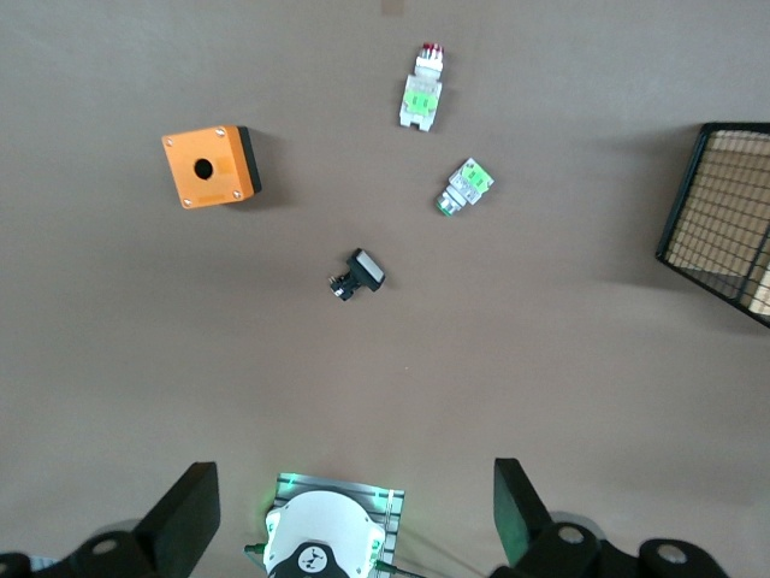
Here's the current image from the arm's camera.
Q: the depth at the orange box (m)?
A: Its depth is about 0.491 m.
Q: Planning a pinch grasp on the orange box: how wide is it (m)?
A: Best guess: 0.088 m.
